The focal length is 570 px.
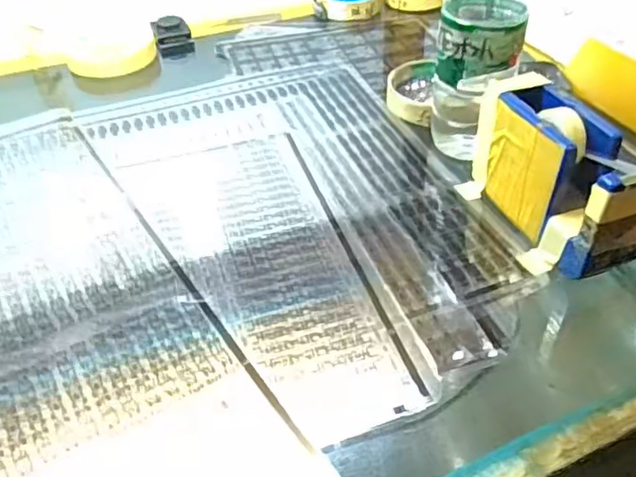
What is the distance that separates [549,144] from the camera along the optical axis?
34.8 cm

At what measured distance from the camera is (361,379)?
31.4 cm

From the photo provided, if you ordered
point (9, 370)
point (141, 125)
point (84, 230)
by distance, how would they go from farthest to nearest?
1. point (141, 125)
2. point (84, 230)
3. point (9, 370)

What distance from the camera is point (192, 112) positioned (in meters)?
0.554

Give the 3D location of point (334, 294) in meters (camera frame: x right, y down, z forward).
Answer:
(0.011, 0.036, 0.364)

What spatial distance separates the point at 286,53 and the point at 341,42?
69 mm

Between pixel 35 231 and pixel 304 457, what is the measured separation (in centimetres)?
27.4

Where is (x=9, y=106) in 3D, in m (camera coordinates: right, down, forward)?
(-0.357, -0.153, 0.691)

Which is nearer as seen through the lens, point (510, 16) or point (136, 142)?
point (510, 16)

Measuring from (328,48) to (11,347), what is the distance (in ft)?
1.502

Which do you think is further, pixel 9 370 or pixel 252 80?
pixel 252 80

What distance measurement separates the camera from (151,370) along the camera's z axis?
12.82 inches

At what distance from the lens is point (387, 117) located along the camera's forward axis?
0.529 m

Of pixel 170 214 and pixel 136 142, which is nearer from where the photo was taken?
pixel 170 214

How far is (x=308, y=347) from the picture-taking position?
333 mm

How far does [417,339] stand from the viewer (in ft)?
1.084

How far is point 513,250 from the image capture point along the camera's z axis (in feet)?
1.259

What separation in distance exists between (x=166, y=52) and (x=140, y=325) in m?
0.435

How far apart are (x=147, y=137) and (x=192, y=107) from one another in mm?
58

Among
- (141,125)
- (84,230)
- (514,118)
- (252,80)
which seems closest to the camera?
(514,118)

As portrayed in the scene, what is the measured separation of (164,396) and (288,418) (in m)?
0.070

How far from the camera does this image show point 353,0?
720 millimetres

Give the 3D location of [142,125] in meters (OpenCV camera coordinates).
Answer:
(-0.162, -0.104, 0.543)
